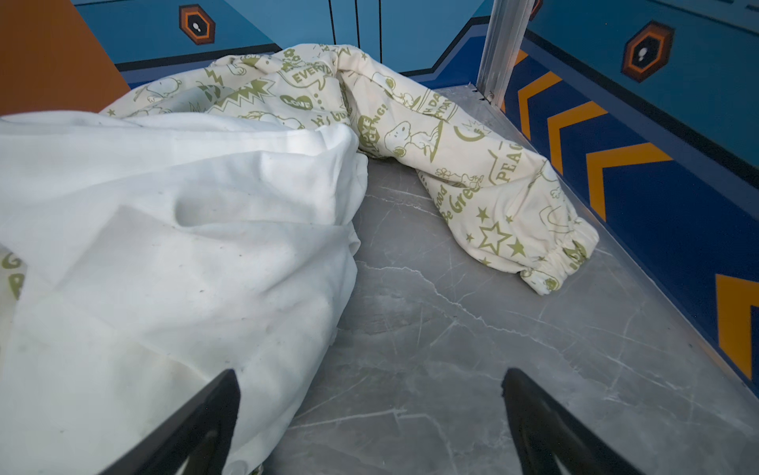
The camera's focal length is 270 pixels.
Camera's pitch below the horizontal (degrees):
53
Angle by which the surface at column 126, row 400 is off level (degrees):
22
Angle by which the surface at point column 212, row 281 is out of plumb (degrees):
33
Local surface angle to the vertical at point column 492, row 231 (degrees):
39
